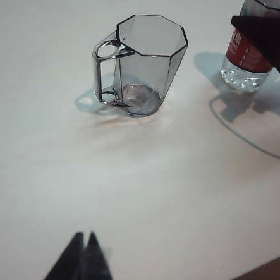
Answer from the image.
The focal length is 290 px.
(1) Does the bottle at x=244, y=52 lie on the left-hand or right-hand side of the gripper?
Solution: From what I can see, right.
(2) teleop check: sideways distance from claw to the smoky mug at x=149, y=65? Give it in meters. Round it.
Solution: 0.05 m right, more or less.
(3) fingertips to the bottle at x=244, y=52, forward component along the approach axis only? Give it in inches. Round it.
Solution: Looks like 12 in.
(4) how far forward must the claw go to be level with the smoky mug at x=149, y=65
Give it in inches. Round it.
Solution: Still 9 in.
